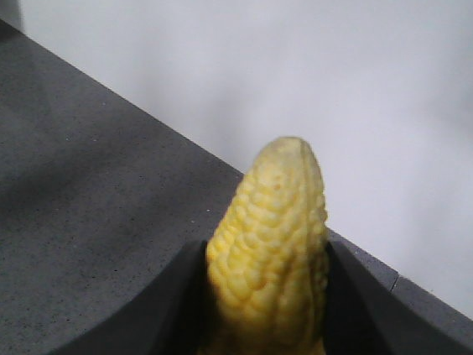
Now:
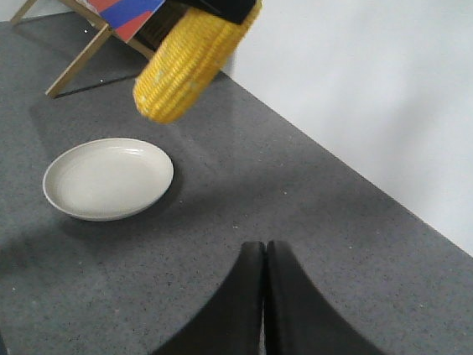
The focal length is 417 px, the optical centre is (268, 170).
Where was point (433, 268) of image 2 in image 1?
hidden
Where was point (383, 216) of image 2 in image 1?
[209, 179]
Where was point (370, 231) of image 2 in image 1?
[195, 199]
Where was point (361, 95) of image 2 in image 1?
[167, 51]
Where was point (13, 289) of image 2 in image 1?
out of view
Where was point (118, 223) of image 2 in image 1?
out of view
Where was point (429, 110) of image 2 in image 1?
[233, 66]
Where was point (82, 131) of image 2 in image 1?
out of view
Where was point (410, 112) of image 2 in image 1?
[216, 69]
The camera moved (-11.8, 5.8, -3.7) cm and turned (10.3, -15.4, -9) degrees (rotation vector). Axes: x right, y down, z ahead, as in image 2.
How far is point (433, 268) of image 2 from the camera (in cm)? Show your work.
Same point in image 1: hidden, so can't triangulate
Depth ≈ 62.1 cm
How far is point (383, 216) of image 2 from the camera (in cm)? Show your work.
Same point in image 1: (209, 179)
Lens distortion: small
With the camera's turn undone = (209, 179) rotated by (-10.3, 15.4, 9) degrees = (315, 254)
Disparity in x = 315 - 383 = -68 px
Pixels from centre = 315 - 268 = 47 px
Depth = (focal length * move right - pixels from centre * move ahead) / disparity = (417 * (-11.8) - 47 * (-3.7)) / (-68) = (-4920.6 - (-173.9)) / (-68) = -4746.7 / (-68) = 69.8 cm
